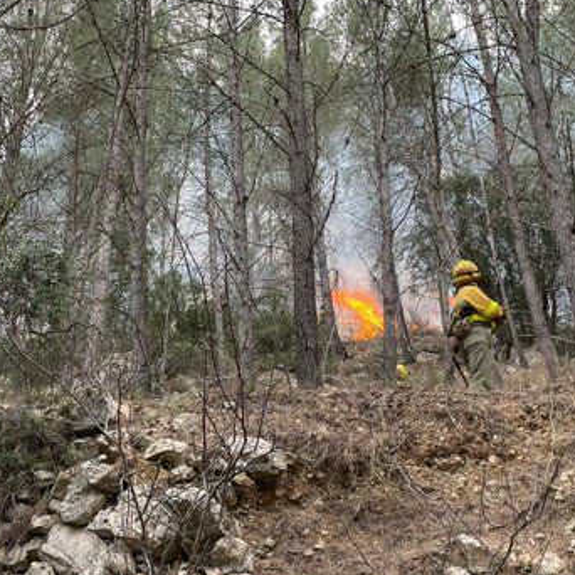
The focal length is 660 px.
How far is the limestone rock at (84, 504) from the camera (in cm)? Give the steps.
Opposite edges: (57, 501), (107, 501)
True size ≈ 28.4 cm
Size in the image = 107 − 57 = 50 px
Depth = focal length × true size / size in the image = 660 × 28.4 / 50 = 374.9 cm
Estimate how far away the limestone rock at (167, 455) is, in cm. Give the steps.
Opposite edges: (143, 453), (190, 453)
True size ≈ 28.0 cm
Size in the image = 190 − 143 = 47 px
Depth = focal length × true size / size in the image = 660 × 28.0 / 47 = 393.2 cm
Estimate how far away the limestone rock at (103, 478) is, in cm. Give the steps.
Opposite edges: (84, 475), (122, 475)
True size ≈ 21.8 cm
Size in the image = 122 − 84 = 38 px
Depth = focal length × true size / size in the image = 660 × 21.8 / 38 = 378.6 cm
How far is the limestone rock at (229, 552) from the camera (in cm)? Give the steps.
Opposite edges: (210, 554), (253, 555)
True size ≈ 22.6 cm
Size in the image = √((253 − 210)² + (555 − 554)²) = 43 px
Depth = focal length × true size / size in the image = 660 × 22.6 / 43 = 346.9 cm
